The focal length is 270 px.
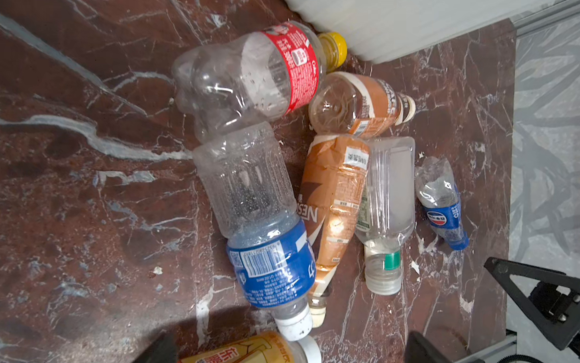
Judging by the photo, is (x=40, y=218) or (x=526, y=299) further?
(x=526, y=299)

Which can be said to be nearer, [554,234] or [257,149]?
[257,149]

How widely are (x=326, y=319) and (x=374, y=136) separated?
192mm

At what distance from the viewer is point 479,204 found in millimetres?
535

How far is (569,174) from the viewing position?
0.609m

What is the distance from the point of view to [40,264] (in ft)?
0.522

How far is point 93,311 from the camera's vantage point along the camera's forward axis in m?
0.172

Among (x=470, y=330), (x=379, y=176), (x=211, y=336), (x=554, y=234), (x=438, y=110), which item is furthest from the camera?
(x=554, y=234)

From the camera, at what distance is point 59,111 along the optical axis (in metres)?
0.169

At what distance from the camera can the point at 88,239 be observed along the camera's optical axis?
0.173m

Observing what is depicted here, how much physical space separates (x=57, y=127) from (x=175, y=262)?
11.1cm

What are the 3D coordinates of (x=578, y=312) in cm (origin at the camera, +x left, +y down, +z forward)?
(-26.6, 11.3, 24.0)

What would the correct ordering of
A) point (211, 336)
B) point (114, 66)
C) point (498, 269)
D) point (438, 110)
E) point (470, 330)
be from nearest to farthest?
point (114, 66) < point (211, 336) < point (498, 269) < point (438, 110) < point (470, 330)

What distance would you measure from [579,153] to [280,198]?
779mm

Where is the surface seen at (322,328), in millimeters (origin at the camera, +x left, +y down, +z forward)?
(-36, 149, 284)

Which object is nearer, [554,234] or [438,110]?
[438,110]

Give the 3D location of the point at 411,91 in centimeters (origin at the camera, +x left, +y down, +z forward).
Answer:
(-17.9, -12.2, 40.1)

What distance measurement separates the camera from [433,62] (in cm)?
44.3

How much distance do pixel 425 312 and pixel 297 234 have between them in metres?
0.329

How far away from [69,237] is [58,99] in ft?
0.266

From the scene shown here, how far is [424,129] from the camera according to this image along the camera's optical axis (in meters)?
0.420

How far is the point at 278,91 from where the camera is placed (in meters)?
0.197

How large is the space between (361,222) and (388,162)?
0.215 feet
